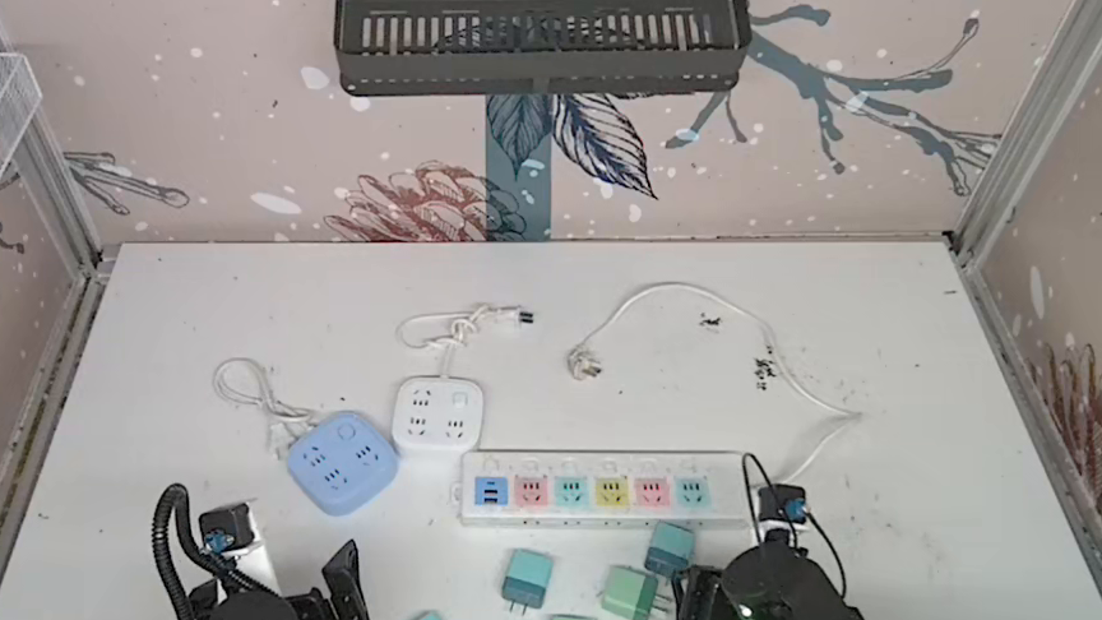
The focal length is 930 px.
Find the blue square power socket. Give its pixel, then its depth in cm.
(346, 461), 100.1 cm
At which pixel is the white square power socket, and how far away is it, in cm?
(430, 411), 103.9 cm
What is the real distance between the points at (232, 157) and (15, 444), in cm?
43.5
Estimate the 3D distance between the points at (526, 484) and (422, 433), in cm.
12.8
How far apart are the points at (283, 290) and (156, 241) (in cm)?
21.6
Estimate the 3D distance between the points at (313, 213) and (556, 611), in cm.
62.0
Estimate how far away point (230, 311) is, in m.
1.181
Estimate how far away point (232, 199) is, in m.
1.228
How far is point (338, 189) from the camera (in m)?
1.221
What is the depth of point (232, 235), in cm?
126.7
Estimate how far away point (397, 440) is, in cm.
101.3
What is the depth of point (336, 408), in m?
1.077
